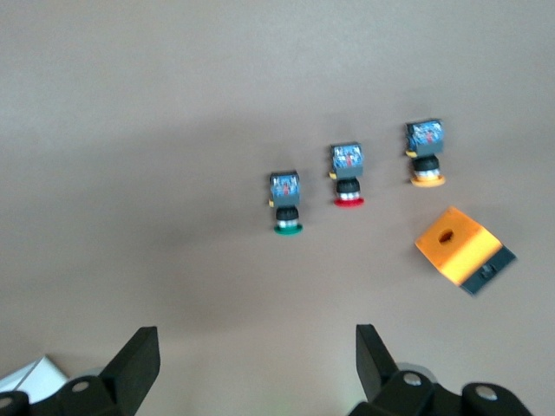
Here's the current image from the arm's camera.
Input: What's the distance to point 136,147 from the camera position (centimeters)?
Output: 41.4 cm
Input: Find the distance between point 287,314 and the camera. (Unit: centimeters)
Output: 50.6 cm
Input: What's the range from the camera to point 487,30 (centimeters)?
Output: 37.6 cm
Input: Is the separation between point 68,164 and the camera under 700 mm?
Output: yes
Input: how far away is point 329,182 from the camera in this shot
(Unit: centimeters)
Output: 43.6 cm
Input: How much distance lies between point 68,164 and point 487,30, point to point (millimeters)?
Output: 524 mm
